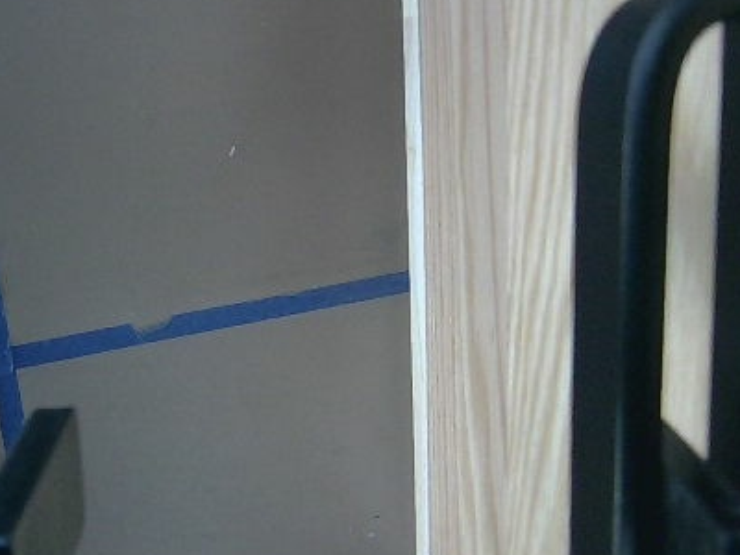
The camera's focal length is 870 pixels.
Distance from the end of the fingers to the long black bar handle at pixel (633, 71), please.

0.083 meters away.

